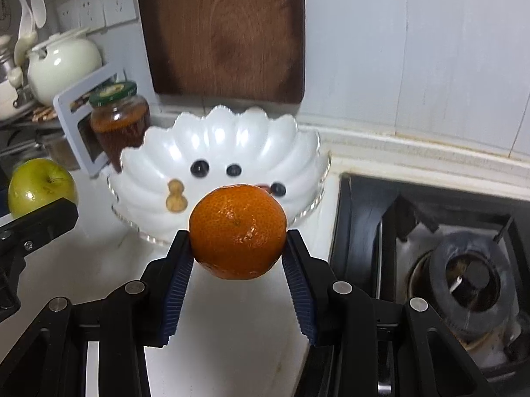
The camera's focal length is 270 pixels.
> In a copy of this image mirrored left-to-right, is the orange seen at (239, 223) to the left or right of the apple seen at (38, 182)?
Left.
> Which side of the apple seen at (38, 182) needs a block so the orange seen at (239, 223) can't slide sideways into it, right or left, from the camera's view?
Right.
